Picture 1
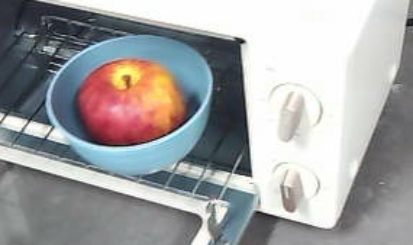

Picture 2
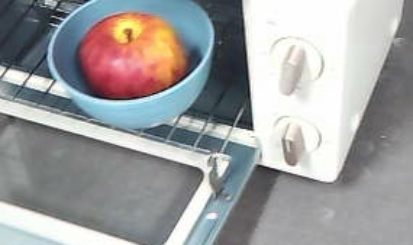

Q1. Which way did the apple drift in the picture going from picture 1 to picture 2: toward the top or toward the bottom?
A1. Toward the top

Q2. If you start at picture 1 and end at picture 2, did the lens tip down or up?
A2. Down

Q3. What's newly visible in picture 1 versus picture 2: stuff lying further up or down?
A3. Up

